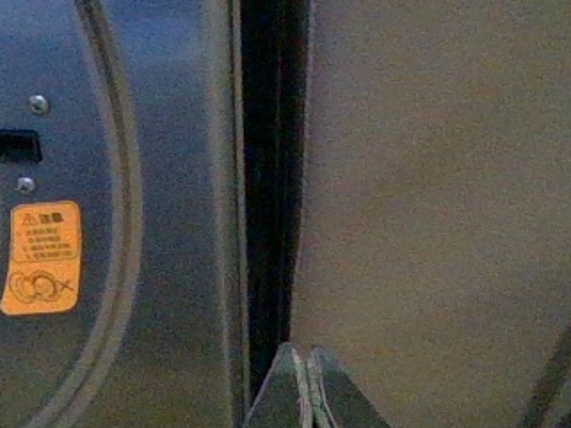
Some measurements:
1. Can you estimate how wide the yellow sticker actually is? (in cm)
3.3 cm
